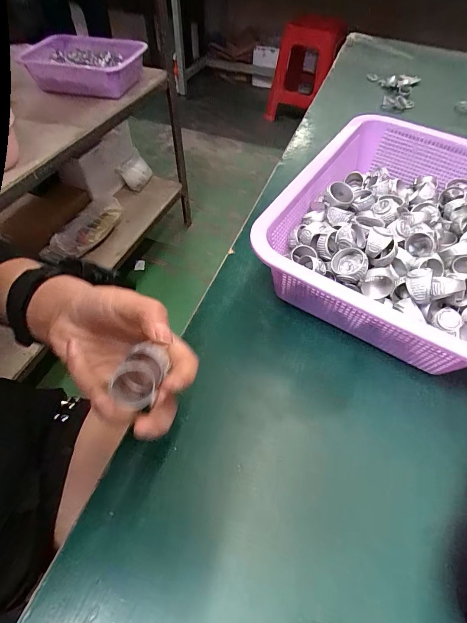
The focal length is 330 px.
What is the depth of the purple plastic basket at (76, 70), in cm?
88.3
